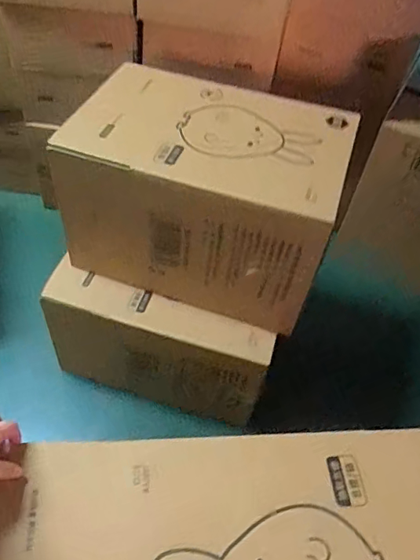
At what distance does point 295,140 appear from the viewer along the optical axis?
91.8 cm

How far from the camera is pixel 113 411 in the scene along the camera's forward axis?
1.33 m

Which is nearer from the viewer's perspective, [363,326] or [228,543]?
[228,543]

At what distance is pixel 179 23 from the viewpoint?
1264mm

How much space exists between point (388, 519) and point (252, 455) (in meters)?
0.18

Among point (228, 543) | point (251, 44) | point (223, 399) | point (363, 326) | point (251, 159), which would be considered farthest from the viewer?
point (363, 326)

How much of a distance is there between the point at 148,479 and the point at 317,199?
508mm

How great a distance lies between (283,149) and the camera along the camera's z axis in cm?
89.6

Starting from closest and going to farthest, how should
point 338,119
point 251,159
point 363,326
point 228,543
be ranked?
point 228,543 < point 251,159 < point 338,119 < point 363,326

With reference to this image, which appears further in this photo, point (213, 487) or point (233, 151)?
point (233, 151)

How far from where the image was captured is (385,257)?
5.007ft

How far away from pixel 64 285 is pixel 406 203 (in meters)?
0.96

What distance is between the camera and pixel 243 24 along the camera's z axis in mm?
1264

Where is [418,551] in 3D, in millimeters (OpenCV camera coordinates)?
(251, 329, 593)

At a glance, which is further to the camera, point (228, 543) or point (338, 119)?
point (338, 119)

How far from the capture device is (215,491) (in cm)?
60.1

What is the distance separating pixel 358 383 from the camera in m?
1.66

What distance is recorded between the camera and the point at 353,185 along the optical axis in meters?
1.40

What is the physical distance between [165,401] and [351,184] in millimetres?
794

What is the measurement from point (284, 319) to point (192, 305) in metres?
0.20

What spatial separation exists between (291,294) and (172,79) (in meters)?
0.51

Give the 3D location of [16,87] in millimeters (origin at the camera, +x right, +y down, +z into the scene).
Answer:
(-553, -546, 1350)

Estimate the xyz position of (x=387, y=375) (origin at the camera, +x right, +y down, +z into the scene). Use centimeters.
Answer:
(58.0, 31.4, 161.8)
